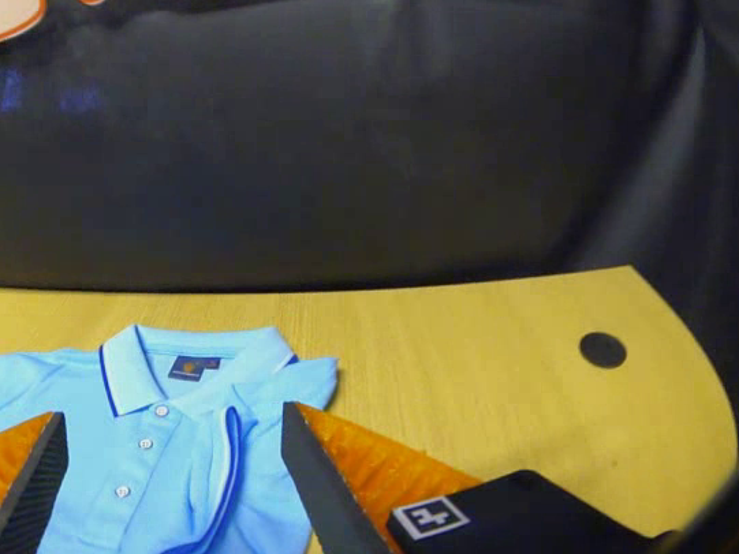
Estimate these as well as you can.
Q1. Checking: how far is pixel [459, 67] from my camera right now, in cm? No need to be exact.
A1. 36 cm.

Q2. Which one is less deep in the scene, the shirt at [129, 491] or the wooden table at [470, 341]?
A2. The shirt.

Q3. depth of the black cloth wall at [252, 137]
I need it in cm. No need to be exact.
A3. 35 cm.

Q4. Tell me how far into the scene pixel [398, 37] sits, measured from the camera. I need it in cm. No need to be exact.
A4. 33 cm.

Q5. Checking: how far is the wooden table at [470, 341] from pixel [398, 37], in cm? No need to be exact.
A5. 30 cm.

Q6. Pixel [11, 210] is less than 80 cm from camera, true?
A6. Yep.

